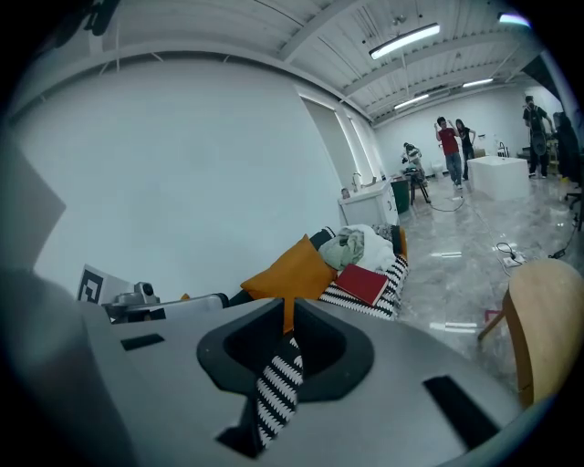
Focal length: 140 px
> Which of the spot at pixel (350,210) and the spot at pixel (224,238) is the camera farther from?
The spot at pixel (350,210)
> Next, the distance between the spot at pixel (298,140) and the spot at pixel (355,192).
1.0 meters
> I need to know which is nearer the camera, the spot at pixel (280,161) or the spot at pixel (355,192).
The spot at pixel (280,161)
